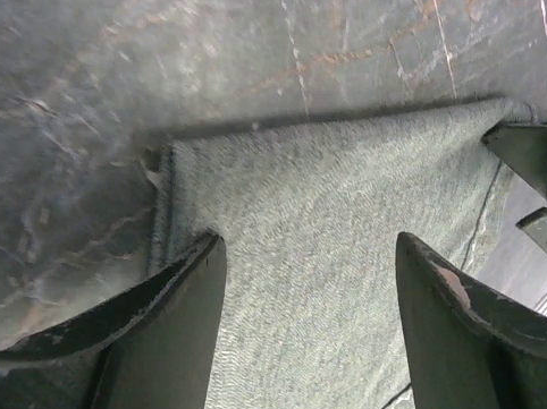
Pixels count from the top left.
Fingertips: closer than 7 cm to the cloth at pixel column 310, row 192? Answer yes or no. Yes.
